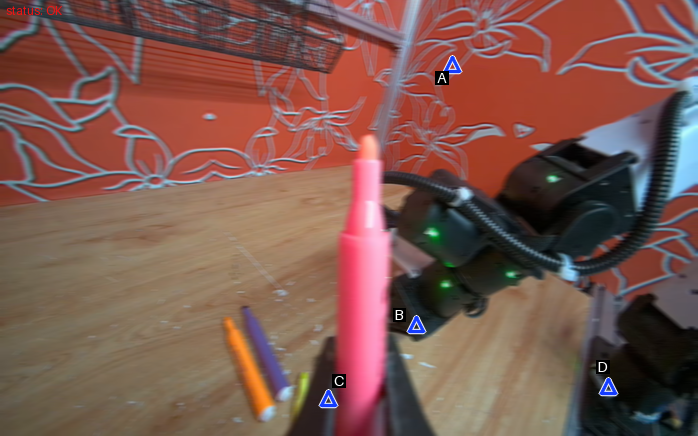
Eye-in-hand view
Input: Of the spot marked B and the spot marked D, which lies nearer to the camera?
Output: the spot marked B
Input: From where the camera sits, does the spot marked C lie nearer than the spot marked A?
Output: yes
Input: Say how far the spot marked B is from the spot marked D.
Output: 311mm
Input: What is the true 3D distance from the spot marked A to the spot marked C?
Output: 857mm
